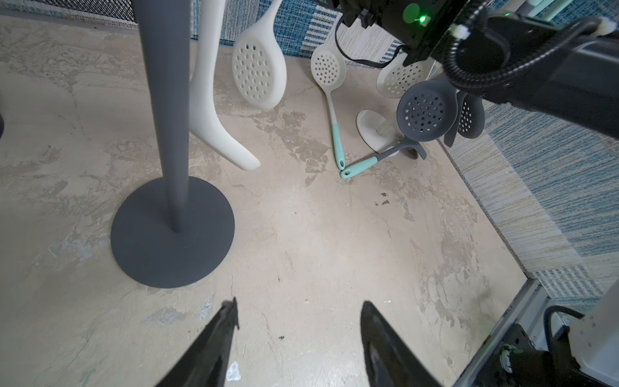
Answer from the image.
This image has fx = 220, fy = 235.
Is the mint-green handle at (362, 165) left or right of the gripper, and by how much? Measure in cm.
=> 13.5 cm right
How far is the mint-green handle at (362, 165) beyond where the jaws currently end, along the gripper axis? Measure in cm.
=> 37.2 cm
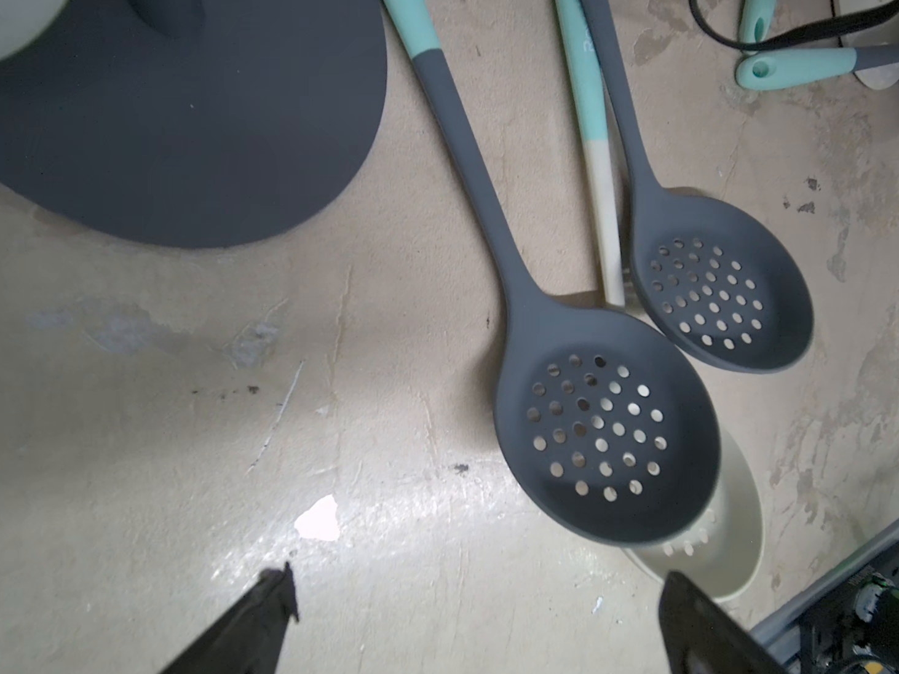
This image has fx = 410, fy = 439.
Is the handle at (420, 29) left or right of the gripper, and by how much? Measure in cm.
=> 2.1 cm left
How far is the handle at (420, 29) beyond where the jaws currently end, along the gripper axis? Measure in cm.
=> 12.9 cm
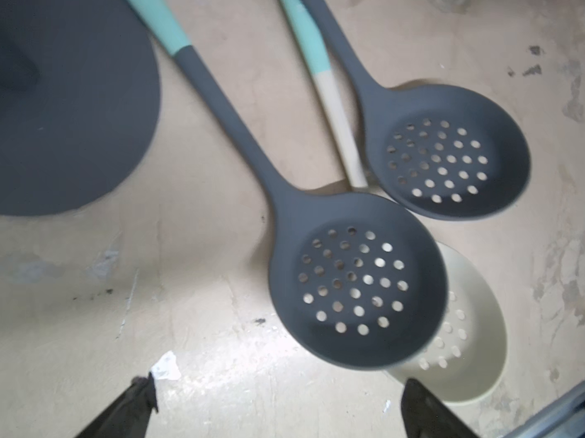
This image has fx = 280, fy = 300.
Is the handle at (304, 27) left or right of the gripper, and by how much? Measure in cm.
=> 1.7 cm right
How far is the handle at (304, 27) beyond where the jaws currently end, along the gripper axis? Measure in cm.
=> 15.5 cm
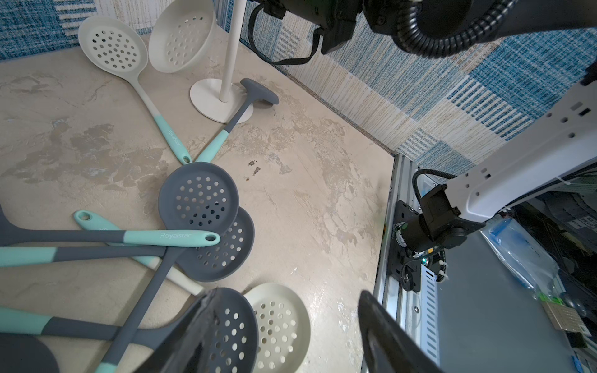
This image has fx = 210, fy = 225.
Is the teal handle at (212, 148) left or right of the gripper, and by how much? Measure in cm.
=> 13.7 cm left
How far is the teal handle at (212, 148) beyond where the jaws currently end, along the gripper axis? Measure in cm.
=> 30.0 cm
